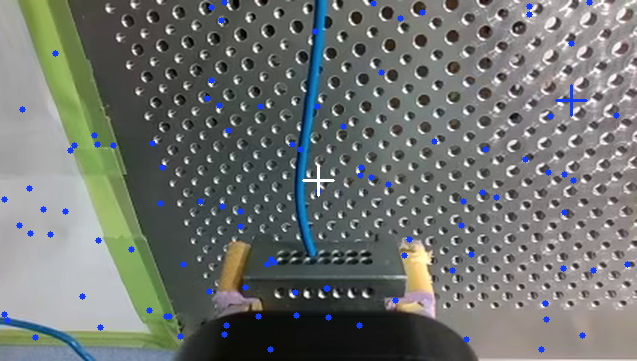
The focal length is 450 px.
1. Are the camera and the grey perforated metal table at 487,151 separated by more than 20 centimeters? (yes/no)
yes
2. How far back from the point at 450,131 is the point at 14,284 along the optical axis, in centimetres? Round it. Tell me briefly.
The point at 14,284 is 16 centimeters farther back.
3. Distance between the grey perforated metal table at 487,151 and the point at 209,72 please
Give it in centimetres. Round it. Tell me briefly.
Around 21 centimeters, point to point.
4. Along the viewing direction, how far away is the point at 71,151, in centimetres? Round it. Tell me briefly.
Estimated at 38 centimeters.
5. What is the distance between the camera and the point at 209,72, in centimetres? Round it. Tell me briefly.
33 centimeters or so.
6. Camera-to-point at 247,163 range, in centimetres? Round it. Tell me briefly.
Maybe 37 centimeters.
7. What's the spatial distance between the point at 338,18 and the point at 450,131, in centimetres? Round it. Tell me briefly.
I get 11 centimeters.
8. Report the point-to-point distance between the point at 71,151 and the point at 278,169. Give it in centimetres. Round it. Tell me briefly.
Roughly 18 centimeters in a straight line.
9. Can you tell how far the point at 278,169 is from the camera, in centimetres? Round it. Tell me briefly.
I'd estimate 36 centimeters.
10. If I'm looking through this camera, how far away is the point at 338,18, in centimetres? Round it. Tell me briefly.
Estimated at 30 centimeters.
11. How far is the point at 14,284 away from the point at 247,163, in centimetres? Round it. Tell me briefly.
Around 32 centimeters.
